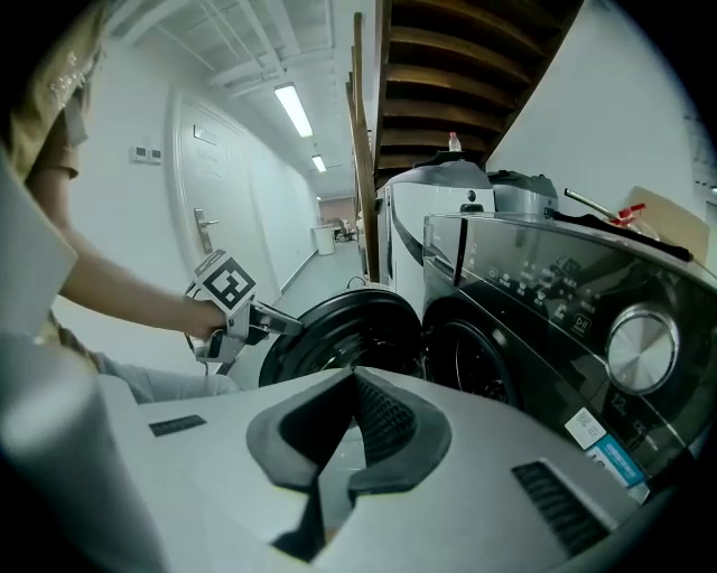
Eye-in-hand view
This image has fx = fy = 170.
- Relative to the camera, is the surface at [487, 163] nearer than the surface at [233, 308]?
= no
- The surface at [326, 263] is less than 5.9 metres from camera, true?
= yes
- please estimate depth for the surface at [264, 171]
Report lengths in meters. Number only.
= 1.93
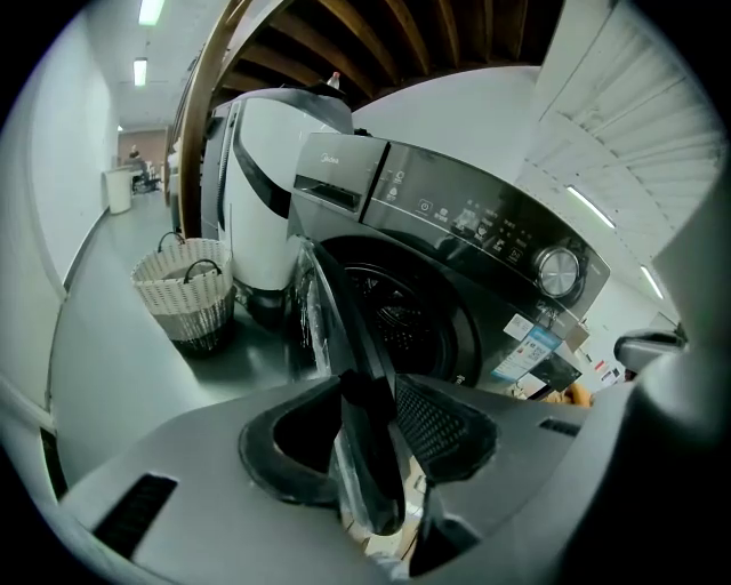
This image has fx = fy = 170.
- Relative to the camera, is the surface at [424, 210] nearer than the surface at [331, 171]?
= yes
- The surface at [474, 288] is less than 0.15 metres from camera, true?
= no
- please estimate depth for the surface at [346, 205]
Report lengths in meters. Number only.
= 0.27
